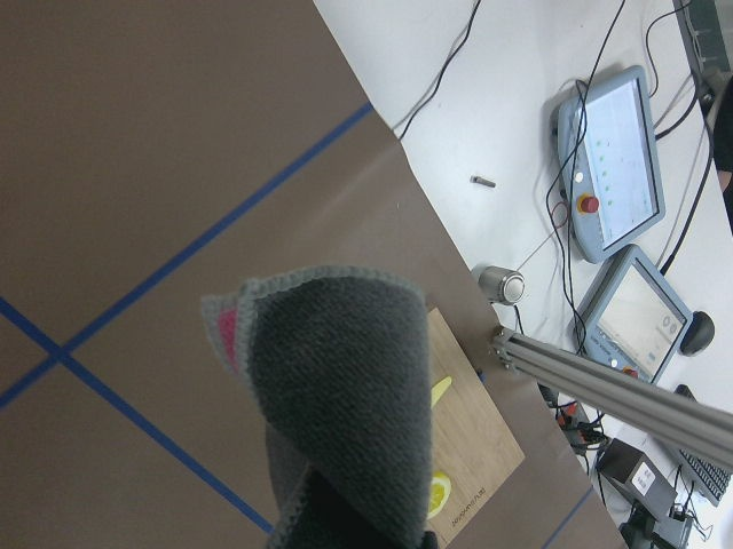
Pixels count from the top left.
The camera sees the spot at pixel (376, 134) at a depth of 0.591 metres.
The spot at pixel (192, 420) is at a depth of 0.554 metres.
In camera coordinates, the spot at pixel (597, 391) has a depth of 0.614 metres.
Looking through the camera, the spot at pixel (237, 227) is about 0.536 metres away.
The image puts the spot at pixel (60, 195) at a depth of 0.452 metres.
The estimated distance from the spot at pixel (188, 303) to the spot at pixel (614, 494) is 1.083 metres.
